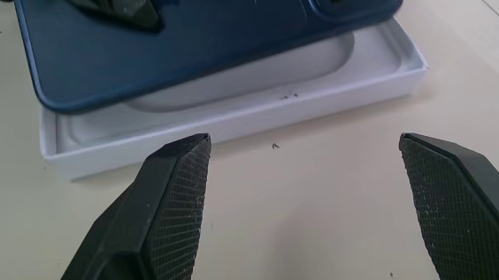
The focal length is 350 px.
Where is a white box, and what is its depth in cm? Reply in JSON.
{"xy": [371, 64], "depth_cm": 19.9}
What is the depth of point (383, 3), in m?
0.156
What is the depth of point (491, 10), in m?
0.239
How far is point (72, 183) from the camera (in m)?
0.151
